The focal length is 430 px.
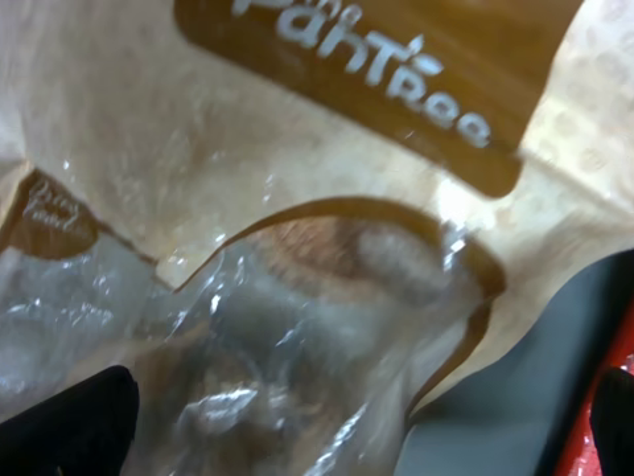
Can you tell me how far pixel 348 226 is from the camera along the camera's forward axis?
9.0 cm

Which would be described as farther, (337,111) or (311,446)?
(311,446)

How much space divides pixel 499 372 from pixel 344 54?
9.6 cm

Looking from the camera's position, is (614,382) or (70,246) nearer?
(614,382)

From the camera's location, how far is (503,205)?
86 mm

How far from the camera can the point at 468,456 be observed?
0.128 metres

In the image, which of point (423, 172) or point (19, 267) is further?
point (19, 267)

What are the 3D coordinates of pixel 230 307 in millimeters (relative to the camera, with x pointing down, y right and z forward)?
(16, -19, 98)

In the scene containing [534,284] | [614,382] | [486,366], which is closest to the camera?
[614,382]

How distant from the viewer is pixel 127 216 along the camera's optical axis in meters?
0.097

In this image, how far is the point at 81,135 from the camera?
95 mm

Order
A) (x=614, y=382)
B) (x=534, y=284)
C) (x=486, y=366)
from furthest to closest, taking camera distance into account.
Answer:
1. (x=486, y=366)
2. (x=534, y=284)
3. (x=614, y=382)

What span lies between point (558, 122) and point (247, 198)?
67mm

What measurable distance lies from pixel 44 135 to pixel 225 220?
44mm

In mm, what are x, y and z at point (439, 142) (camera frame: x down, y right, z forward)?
(-19, 24, 83)

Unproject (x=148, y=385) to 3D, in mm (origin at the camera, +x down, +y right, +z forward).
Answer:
(35, -39, 104)

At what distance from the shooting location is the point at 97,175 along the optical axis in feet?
0.315

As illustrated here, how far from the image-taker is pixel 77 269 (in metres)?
0.105

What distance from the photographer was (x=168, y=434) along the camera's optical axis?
0.342 feet

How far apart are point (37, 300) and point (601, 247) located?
0.444ft

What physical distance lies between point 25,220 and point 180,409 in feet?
0.185

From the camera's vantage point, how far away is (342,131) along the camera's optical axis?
0.276ft

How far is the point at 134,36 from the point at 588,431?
153mm
